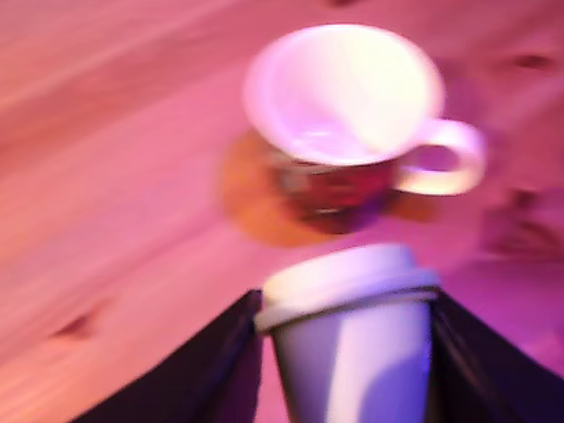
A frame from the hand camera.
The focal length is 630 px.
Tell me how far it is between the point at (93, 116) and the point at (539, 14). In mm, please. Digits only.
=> 300
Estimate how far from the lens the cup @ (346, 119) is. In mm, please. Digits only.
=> 339
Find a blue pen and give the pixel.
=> Can't see any blue pen
